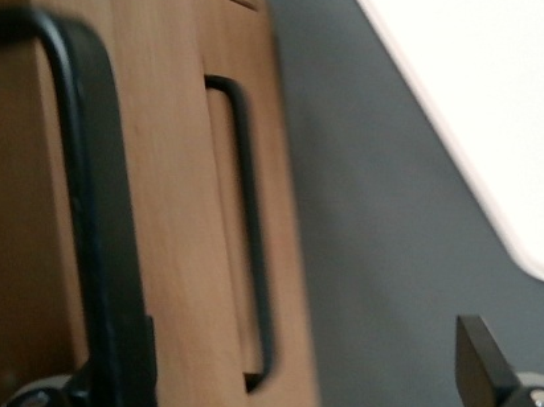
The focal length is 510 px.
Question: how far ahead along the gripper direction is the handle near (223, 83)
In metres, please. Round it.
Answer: 0.13 meters

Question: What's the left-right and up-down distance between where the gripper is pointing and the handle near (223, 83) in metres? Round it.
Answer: 0.05 meters to the left; 0.07 meters up

